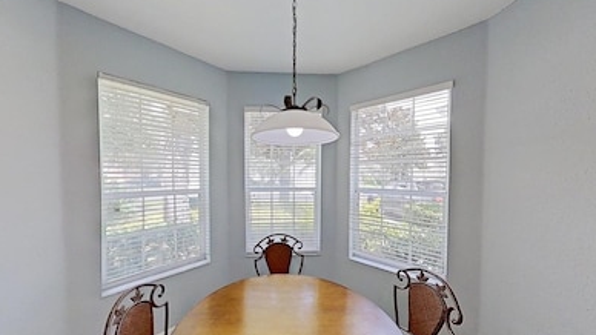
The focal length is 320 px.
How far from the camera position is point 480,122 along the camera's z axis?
248 centimetres

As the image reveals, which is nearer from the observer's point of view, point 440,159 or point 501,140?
point 501,140

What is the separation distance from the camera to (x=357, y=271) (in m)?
3.27

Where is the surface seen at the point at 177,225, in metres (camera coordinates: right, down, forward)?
(-1.14, 0.55, 2.87)

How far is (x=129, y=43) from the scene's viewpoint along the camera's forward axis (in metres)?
2.45

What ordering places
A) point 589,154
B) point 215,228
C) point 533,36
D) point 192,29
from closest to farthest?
point 589,154, point 533,36, point 192,29, point 215,228

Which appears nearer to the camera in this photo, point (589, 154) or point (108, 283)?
point (589, 154)

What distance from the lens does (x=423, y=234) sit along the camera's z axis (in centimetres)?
280

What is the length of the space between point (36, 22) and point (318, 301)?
2373mm

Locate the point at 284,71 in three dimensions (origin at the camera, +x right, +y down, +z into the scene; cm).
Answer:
(-16, -100, 337)

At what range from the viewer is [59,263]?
1.96m

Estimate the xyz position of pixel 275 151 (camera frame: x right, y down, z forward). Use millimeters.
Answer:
(-264, -164, 3443)

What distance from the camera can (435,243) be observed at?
8.92 feet

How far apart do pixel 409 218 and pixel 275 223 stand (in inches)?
54.1

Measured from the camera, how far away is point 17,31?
1.72m

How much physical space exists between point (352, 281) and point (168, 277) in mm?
1832

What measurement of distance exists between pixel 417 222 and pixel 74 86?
113 inches

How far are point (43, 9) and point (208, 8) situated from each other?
100 cm

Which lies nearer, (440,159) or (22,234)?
(22,234)

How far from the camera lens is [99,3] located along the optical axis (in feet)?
6.78

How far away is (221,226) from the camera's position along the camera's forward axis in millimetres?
3259

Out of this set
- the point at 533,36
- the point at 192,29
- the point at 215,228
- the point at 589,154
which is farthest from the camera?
the point at 215,228

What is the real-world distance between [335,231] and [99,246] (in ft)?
7.38
